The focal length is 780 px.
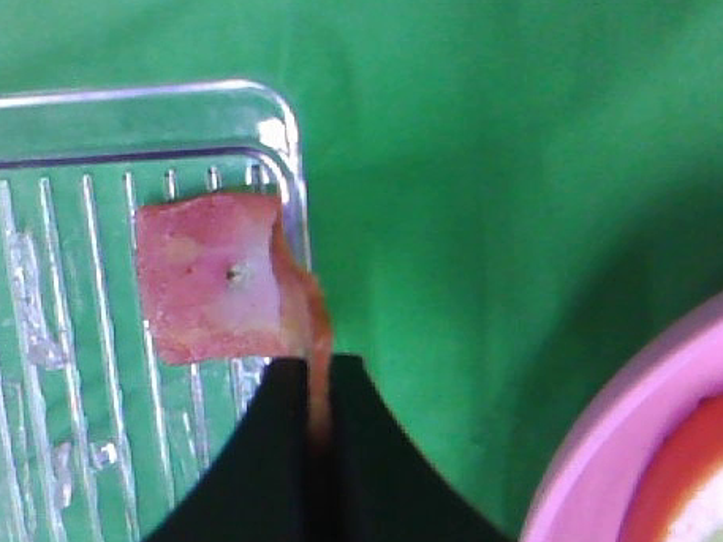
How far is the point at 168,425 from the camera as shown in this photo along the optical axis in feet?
0.688

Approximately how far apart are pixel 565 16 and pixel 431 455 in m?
0.112

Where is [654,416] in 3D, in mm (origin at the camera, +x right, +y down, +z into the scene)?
(65, 32, 183)

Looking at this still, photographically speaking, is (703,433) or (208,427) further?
(208,427)

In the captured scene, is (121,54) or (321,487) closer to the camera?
(321,487)

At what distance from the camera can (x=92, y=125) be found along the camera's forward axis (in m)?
0.189

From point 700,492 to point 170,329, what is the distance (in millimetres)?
128

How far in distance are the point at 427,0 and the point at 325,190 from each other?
0.050m

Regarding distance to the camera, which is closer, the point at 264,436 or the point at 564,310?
the point at 264,436

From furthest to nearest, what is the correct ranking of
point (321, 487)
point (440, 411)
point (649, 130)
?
point (440, 411), point (649, 130), point (321, 487)

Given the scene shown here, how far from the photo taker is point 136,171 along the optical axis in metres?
0.191

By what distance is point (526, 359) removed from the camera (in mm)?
197

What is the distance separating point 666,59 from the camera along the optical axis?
17.6 cm

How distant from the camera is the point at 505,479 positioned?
20.6 centimetres

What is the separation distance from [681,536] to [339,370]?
0.111 m

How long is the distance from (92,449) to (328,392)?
13.2 centimetres

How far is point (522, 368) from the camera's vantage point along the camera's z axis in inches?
7.79

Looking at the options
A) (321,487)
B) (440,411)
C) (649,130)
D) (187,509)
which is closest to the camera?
(187,509)

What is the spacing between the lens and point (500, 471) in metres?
0.206

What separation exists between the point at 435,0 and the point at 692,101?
0.201 feet

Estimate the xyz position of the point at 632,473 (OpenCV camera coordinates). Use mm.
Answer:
(62, 47, 192)

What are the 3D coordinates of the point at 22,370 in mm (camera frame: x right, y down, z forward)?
(-91, 27, 208)

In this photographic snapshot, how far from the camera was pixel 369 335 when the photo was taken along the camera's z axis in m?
0.198
